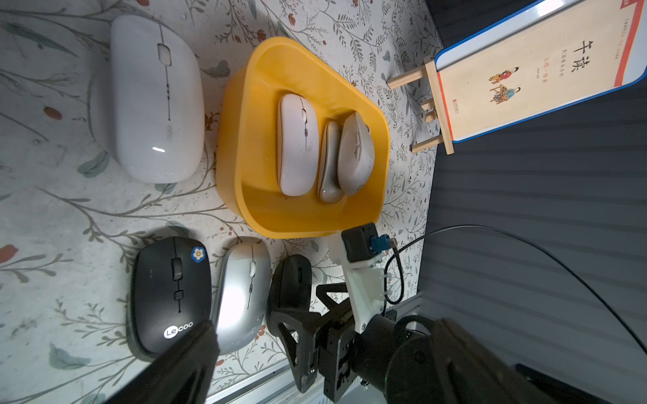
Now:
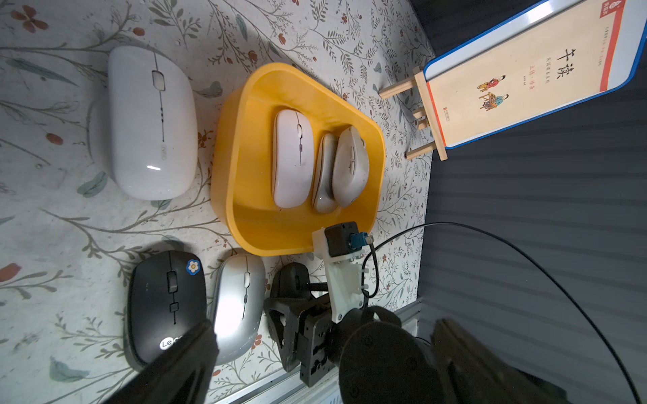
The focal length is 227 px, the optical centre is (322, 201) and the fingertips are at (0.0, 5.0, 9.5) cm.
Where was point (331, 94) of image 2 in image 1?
[336, 75]
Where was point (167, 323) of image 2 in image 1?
[172, 311]
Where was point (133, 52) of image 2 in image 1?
[137, 23]
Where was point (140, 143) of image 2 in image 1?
[144, 121]
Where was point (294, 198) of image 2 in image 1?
[299, 186]
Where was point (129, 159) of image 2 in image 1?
[133, 137]
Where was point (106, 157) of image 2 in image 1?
[109, 135]
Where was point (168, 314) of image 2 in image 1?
[173, 302]
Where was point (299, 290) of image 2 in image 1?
[302, 283]
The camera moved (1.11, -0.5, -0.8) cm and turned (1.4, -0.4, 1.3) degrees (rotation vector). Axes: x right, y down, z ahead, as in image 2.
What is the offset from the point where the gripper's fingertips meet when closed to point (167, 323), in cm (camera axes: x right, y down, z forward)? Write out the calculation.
Same point in image 1: (172, 311)
Lens distortion: small
With the camera's turn undone = (172, 311) rotated by (-1.4, 0.4, -1.3) degrees = (175, 321)
Disparity in x = 175 - 167 = 8 px, too small to triangulate
Depth by eye ≈ 18.2 cm
Right of the camera ≈ -12.5 cm
Down from the camera ≈ 9.2 cm
From the fingertips = (right, down, depth) - fingertips = (-12.5, 9.2, 18.2) - (0.0, 5.0, 9.5) = (-12.5, 4.2, 8.7) cm
Would the fingertips close on that exact spot? no
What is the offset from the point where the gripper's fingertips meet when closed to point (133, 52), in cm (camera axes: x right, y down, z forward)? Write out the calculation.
Same point in image 1: (137, 23)
Lens distortion: small
With the camera's turn undone = (137, 23) rotated by (-1.4, 0.4, -1.3) degrees = (139, 37)
Disparity in y = 37 - 52 = -15 px
Pixels from centre = 37 - 201 = -164 px
Depth = (focal length × move down - pixels from centre × move ahead) / disparity = (227 × (-0.5) - (-164) × (-0.8)) / (-15) = (-113.5 - 131.2) / (-15) = -244.7 / (-15) = 16.3 cm
Right of the camera ≈ -13.7 cm
Down from the camera ≈ -10.1 cm
From the fingertips = (right, down, depth) - fingertips = (-13.7, -10.1, 16.3) - (0.0, 5.0, 9.5) = (-13.7, -15.1, 6.8) cm
Would the fingertips close on that exact spot? no
